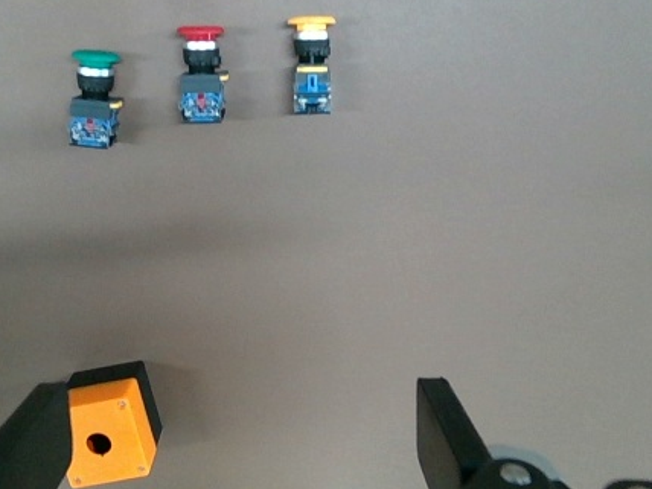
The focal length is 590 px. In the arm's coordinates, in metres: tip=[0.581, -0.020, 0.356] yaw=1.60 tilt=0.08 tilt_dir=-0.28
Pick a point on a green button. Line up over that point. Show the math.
Green button: at (93, 99)
Going straight down, the gripper lands at: (275, 166)
Gap right in the picture ≈ -0.147 m
Gap up in the picture ≈ 0.061 m
Picture right, in the arm's axes = (cos(yaw), sin(yaw)) = (cos(1.60), sin(1.60)) = (-0.029, 1.000)
Picture up, in the arm's axes = (-sin(yaw), cos(yaw)) = (-1.000, -0.029)
Move = gap right × picture right + gap up × picture up = -0.147 × (-0.029, 1.000) + 0.061 × (-1.000, -0.029) = (-0.057, -0.149) m
Goal = tip + move = (0.581, -0.020) + (-0.057, -0.149) = (0.524, -0.169) m
Distance to move = √((-0.057)² + (-0.149)²) = 0.160 m
Lined up before moving (within 0.02 m)? 0.160 ≥ 0.02, so no
